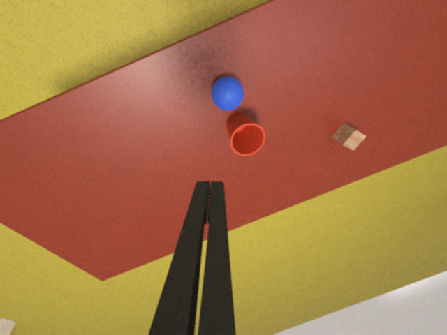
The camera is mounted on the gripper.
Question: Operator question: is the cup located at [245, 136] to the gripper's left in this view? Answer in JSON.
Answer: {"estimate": false}

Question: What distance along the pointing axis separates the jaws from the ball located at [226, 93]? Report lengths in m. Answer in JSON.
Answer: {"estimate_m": 0.260}

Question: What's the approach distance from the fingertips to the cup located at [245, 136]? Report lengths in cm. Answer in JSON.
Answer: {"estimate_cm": 28.9}

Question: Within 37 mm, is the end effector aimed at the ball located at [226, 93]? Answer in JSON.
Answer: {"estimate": false}

